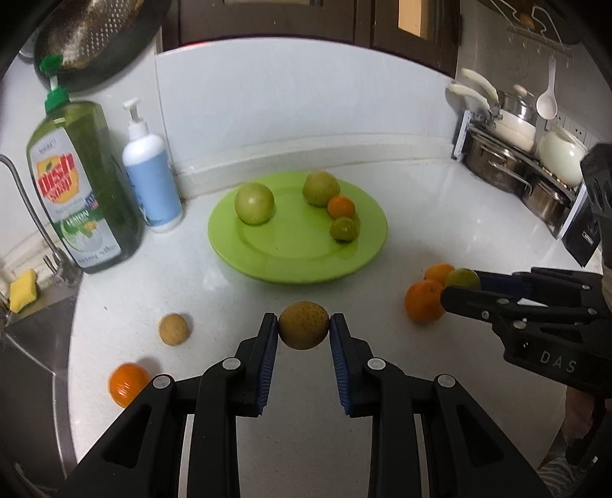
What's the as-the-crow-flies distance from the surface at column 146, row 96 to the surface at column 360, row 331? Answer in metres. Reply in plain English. The Euclidean distance from the surface at column 146, row 96 to the surface at column 360, row 331 measures 0.404 metres.
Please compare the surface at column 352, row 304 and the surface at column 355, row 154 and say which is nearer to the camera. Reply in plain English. Of the surface at column 352, row 304 and the surface at column 355, row 154, the one in front from the camera's view is the surface at column 352, row 304.
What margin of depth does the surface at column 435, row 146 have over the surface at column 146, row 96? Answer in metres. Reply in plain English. Relative to the surface at column 146, row 96, the surface at column 435, row 146 is further back by 0.293 metres.
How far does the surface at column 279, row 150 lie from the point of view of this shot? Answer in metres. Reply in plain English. In this image, the depth of the surface at column 279, row 150 is roughly 0.378 metres.
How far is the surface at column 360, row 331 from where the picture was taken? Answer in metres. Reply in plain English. The camera is separated from the surface at column 360, row 331 by 0.198 metres.
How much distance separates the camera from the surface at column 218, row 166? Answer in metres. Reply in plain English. The photo places the surface at column 218, row 166 at a depth of 0.342 metres.
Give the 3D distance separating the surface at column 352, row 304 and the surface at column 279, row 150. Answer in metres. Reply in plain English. The vector from the surface at column 352, row 304 to the surface at column 279, row 150 has a length of 0.296 metres.
